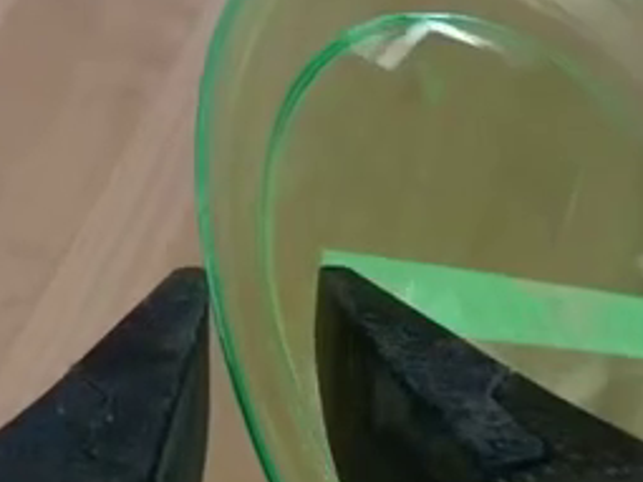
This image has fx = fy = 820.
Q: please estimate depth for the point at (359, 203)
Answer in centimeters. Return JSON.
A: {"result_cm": 21.8}
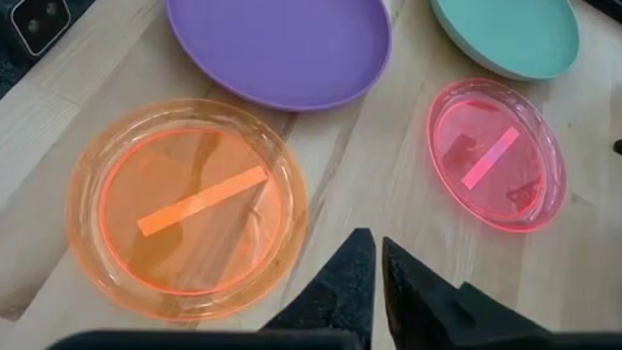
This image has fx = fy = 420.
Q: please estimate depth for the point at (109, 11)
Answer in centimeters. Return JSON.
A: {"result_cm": 33.9}
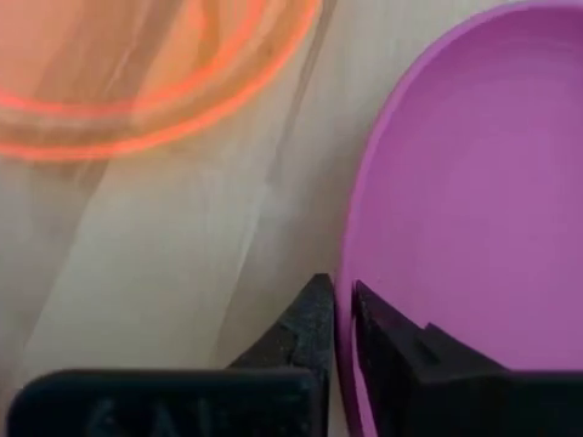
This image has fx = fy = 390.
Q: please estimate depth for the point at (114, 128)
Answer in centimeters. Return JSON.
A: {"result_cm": 11.8}
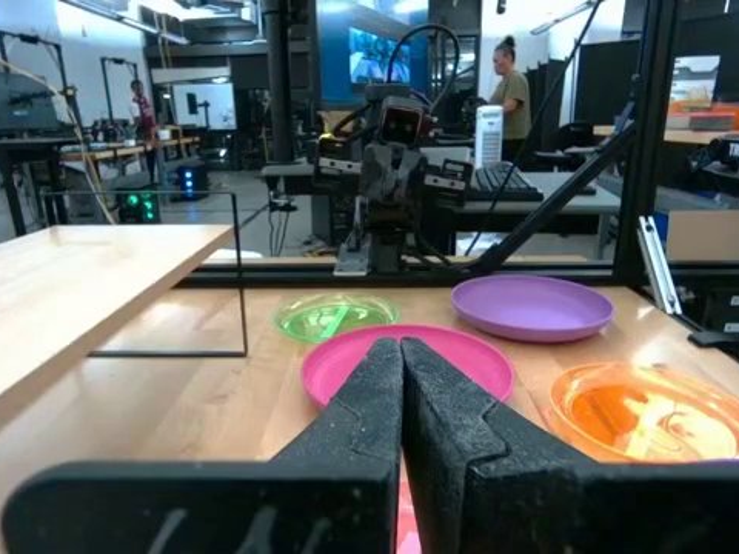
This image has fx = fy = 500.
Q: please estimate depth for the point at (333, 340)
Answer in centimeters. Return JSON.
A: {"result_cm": 53.1}
